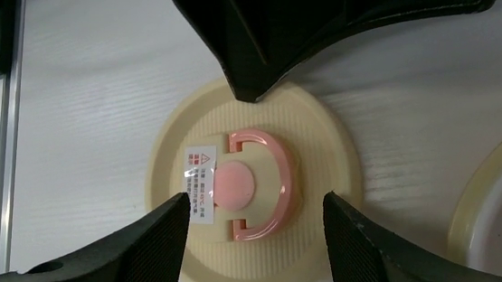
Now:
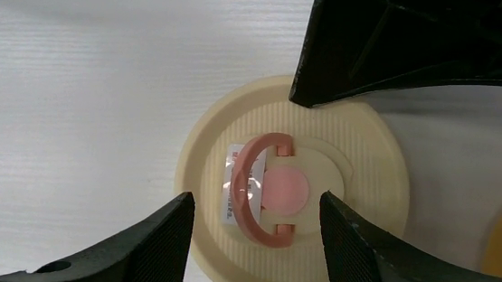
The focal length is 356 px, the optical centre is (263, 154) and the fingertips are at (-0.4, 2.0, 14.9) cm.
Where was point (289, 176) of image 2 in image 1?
[236, 171]
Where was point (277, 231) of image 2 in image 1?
[232, 227]
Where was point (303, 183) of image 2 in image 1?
[248, 177]
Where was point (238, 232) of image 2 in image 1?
[200, 232]
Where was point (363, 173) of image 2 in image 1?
[311, 161]
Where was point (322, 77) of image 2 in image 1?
[244, 71]
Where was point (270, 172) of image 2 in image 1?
[220, 169]
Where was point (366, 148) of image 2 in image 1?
[312, 134]
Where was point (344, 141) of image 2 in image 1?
[290, 130]
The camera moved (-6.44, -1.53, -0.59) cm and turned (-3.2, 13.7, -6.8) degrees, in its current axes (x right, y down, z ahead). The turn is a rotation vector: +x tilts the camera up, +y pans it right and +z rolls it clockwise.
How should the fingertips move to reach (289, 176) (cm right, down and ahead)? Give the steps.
In image 1: (236, 171)
Lens distortion: small
Without the rotation = (236, 171) rotated by (3.2, -13.7, 6.8) degrees = (147, 143)
Disparity in x = 147 - 289 = -142 px
Pixels from centre = 147 - 263 = -116 px
Depth = (focal length * move right - pixels from centre * move ahead) / disparity = (356 * (-6.44) - (-116) * (-0.59)) / (-142) = (-2292.64 - 68.44) / (-142) = -2361.08 / (-142) = 16.6 cm
Right of the camera = (x - centre x) * depth / focal length = (289 - 263) * 16.6 / 356 = 1.2 cm
Down from the camera = (y - centre y) * depth / focal length = (176 - 154) * 16.6 / 356 = 1.0 cm
Offset = (right, down, depth) - fingertips = (1.2, 1.0, 16.6) - (-0.4, 2.0, 14.9) = (1.6, -1.0, 1.7) cm
Between the fingers? no
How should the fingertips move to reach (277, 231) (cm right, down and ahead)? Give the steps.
In image 1: (232, 227)
Lens distortion: small
Without the rotation = (232, 227) rotated by (3.2, -13.7, 6.8) degrees = (136, 200)
Disparity in x = 136 - 277 = -141 px
Pixels from centre = 136 - 263 = -127 px
Depth = (focal length * move right - pixels from centre * move ahead) / disparity = (356 * (-6.44) - (-127) * (-0.59)) / (-141) = (-2292.64 - 74.93) / (-141) = -2367.57 / (-141) = 16.8 cm
Right of the camera = (x - centre x) * depth / focal length = (277 - 263) * 16.8 / 356 = 0.7 cm
Down from the camera = (y - centre y) * depth / focal length = (231 - 154) * 16.8 / 356 = 3.6 cm
Offset = (right, down, depth) - fingertips = (0.7, 3.6, 16.8) - (-0.4, 2.0, 14.9) = (1.1, 1.6, 1.9) cm
Between the fingers? no
